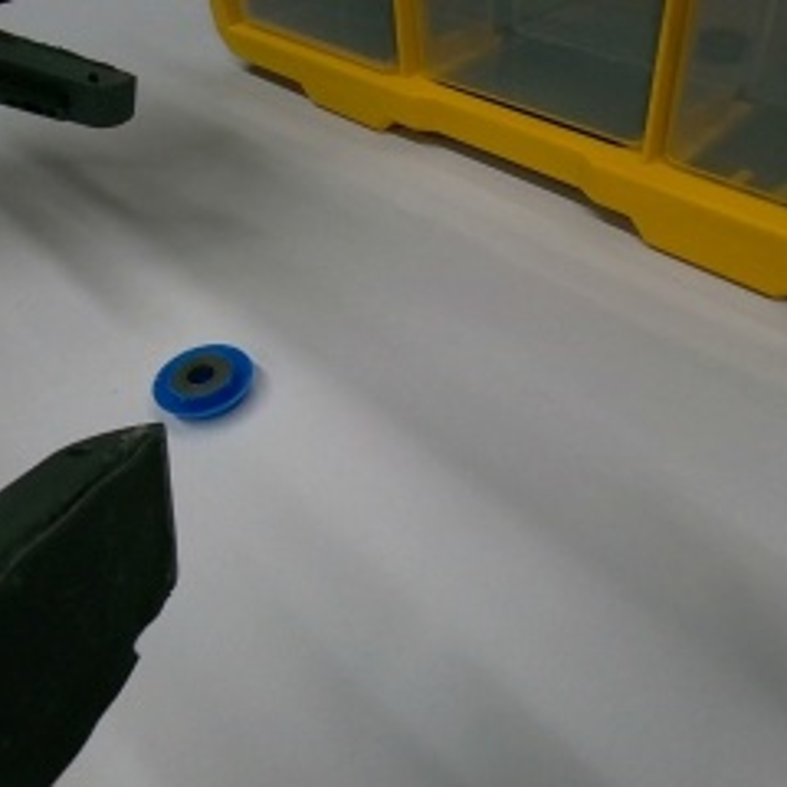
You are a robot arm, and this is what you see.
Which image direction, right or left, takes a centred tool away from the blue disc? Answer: Right.
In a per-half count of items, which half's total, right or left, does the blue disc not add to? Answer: Right.
